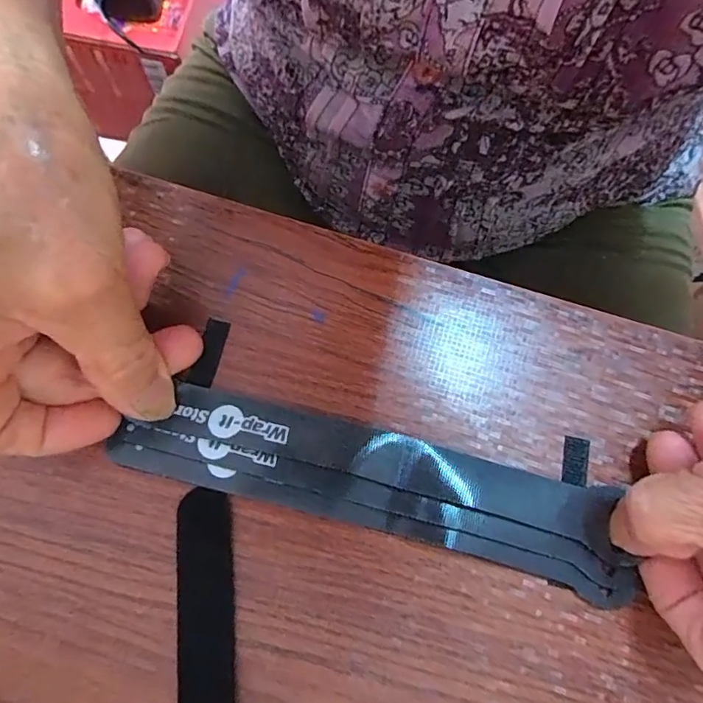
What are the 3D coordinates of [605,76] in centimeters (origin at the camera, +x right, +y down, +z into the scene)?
(9.6, -10.4, 19.0)

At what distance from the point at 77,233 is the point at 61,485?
99 mm

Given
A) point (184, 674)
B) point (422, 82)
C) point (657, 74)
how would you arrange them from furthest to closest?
point (422, 82), point (657, 74), point (184, 674)

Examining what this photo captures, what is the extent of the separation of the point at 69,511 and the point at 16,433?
4.0 cm

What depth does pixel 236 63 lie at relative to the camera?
340mm

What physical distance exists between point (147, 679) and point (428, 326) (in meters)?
0.161

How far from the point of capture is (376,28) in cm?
20.8

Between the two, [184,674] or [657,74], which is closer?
[184,674]

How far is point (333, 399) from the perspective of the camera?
0.199 m

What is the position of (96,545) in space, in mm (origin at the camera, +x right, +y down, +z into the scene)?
(-92, 70, 181)

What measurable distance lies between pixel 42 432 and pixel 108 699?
9.1 centimetres

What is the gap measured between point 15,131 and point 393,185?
20.8cm

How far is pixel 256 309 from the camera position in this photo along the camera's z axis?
0.210 m

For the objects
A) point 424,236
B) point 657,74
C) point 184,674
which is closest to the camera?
point 184,674

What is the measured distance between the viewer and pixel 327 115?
275 mm

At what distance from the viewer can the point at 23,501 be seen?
0.185m

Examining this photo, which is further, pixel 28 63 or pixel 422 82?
pixel 422 82

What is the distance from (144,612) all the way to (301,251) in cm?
14.9

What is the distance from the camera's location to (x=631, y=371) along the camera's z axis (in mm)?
204

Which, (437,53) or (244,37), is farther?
(244,37)

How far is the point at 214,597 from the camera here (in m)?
0.177

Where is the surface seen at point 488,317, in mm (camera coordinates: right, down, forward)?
(57, -14, 209)

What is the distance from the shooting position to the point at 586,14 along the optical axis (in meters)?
0.174
